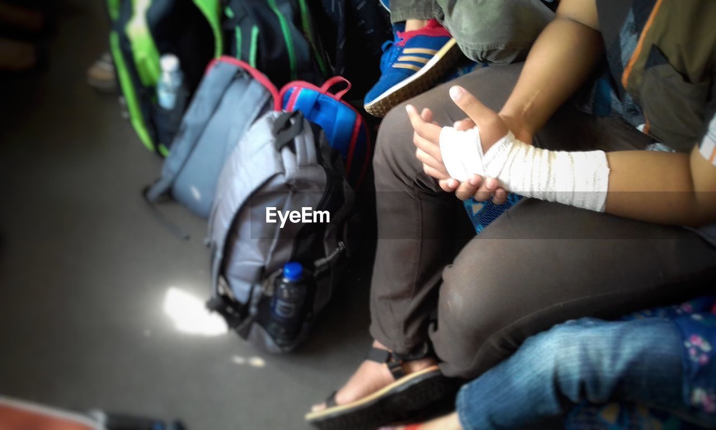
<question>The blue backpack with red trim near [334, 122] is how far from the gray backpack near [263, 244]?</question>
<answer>27.8cm</answer>
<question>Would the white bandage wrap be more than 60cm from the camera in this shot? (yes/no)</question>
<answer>yes</answer>
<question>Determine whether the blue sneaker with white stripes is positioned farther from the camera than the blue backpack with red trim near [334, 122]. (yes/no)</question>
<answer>no</answer>
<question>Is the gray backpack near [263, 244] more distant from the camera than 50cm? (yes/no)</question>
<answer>yes</answer>
